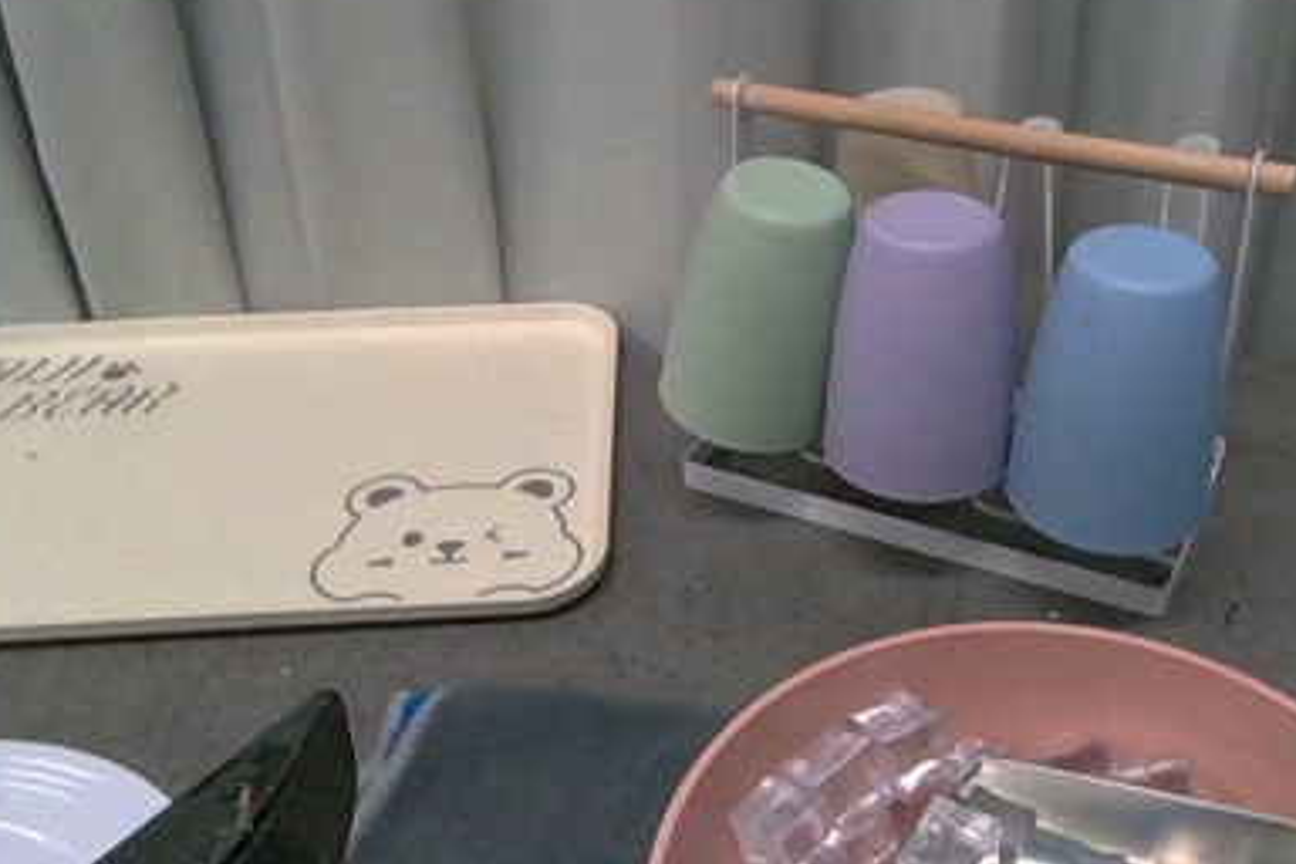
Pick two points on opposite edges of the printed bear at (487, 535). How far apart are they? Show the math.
Physical size ~ 10.4 cm
Endpoints: (337, 543), (570, 532)
Size in pixels = sqrt((570 - 337)**2 + (543 - 532)**2) = 233 px
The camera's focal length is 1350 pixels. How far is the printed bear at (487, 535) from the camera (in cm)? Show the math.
Distance = focal length * physical size / size in pixels = 1350 * 10.4 / 233 = 60.3 cm
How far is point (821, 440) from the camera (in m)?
0.58
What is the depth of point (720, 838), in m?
0.35
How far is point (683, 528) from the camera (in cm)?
61.6
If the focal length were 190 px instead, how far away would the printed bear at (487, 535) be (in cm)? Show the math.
Distance = focal length * physical size / size in pixels = 190 * 10.4 / 233 = 8.5 cm
